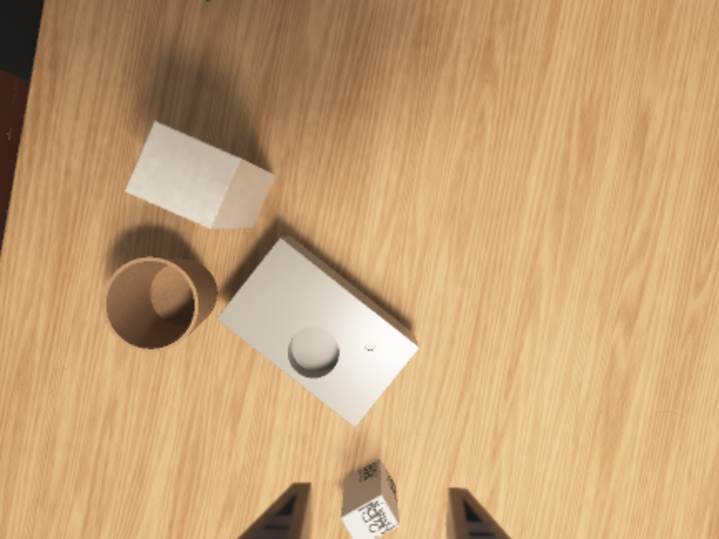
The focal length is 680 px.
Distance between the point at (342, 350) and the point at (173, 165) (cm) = 15.7 centimeters
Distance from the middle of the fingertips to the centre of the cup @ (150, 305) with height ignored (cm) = 13.6 centimeters
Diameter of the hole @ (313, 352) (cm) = 3.3 centimeters
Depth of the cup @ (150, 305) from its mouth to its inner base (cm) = 6.7 centimeters
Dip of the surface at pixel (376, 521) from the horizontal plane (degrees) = 0 degrees
